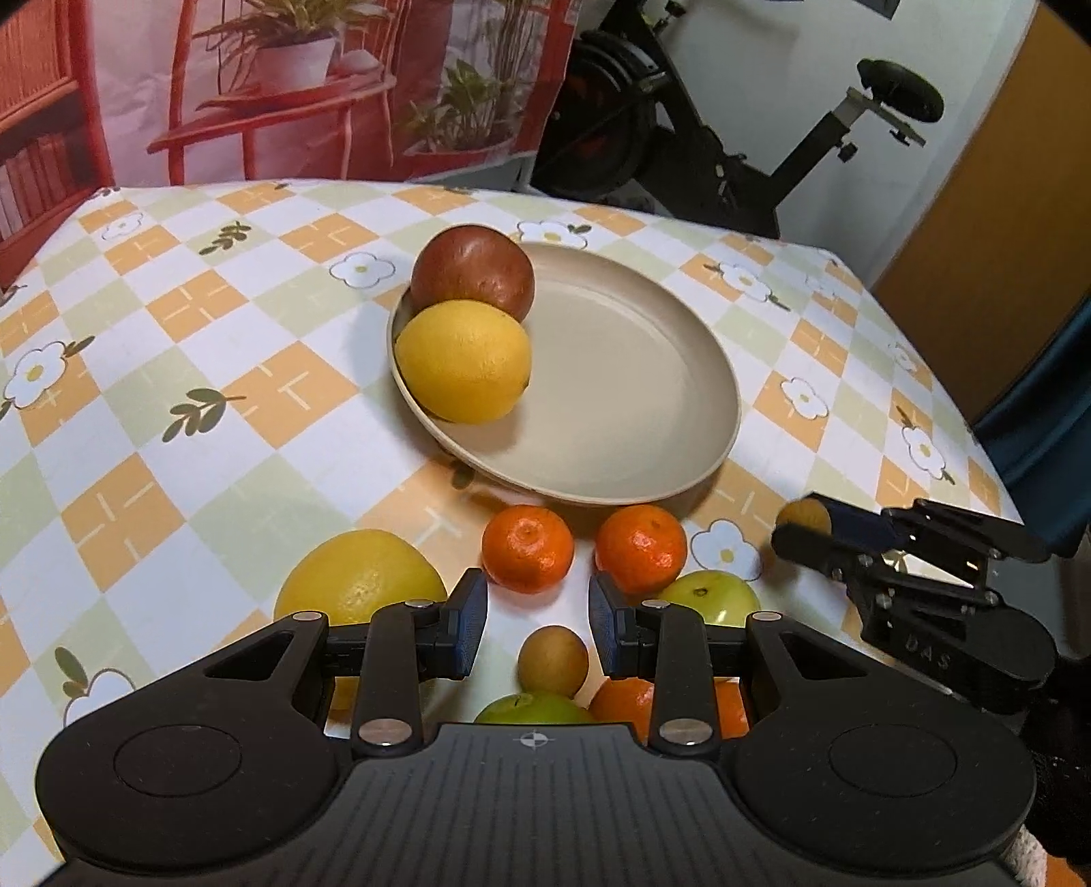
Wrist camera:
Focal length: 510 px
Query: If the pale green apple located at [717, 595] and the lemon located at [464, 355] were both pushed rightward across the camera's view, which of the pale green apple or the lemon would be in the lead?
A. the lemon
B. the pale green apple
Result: B.
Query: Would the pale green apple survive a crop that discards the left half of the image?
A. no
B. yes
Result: B.
